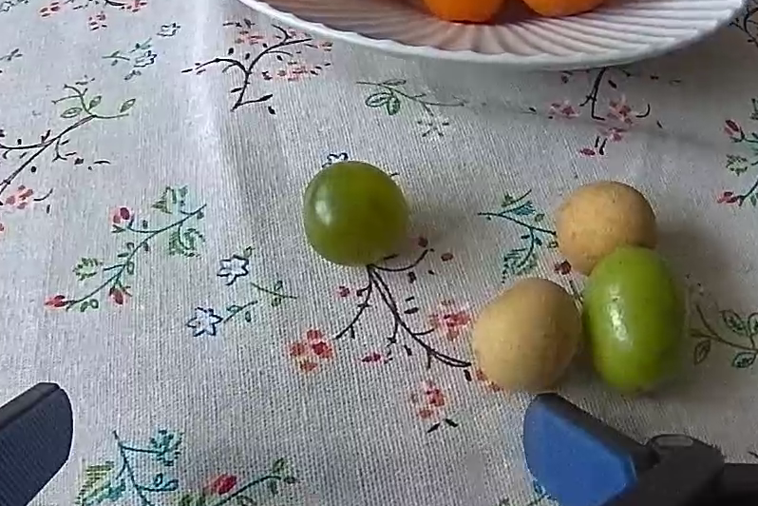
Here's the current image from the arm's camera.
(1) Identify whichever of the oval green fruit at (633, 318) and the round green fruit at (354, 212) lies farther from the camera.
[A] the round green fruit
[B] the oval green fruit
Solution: [A]
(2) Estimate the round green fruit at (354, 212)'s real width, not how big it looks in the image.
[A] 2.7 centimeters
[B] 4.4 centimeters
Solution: [A]
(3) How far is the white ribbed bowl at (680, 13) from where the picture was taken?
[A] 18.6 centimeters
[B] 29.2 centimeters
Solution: [A]
